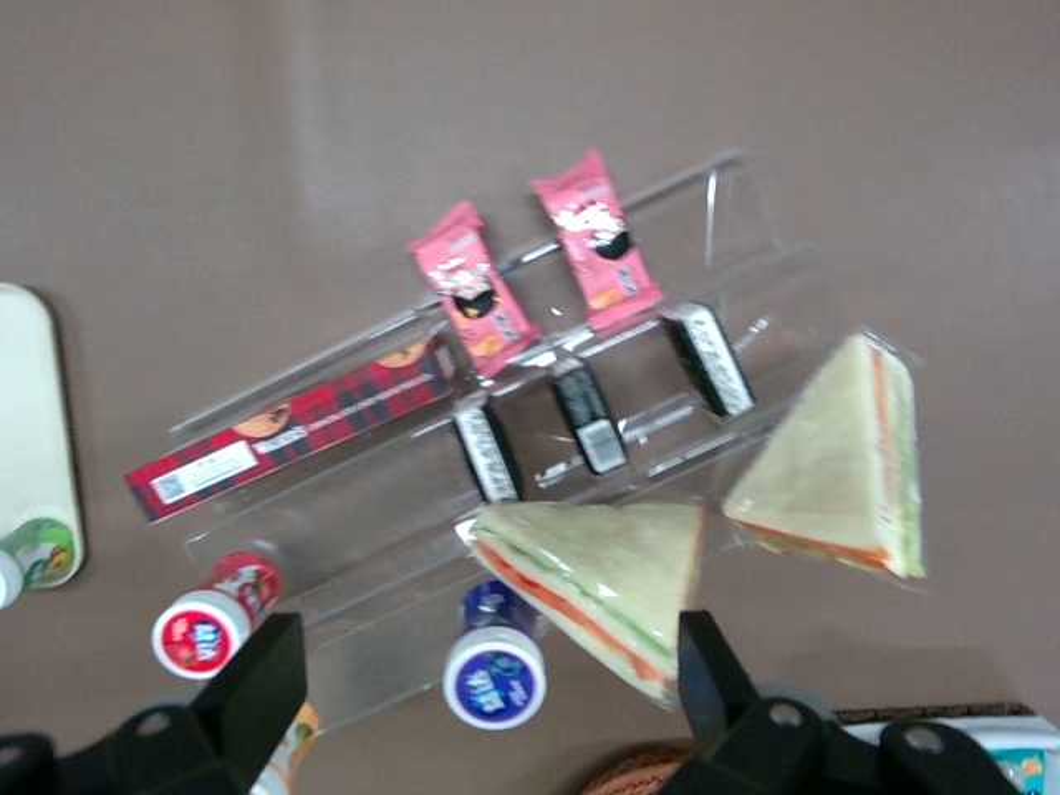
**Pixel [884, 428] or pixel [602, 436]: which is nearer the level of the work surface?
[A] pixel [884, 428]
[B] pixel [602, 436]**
B

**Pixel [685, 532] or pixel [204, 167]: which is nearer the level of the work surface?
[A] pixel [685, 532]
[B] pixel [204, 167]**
B

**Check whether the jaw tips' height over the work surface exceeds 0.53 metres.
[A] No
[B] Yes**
A

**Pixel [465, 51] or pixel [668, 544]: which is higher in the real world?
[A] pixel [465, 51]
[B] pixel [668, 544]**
B

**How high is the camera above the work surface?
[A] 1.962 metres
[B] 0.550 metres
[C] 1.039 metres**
B

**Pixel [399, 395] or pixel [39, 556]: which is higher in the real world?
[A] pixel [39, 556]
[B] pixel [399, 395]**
B

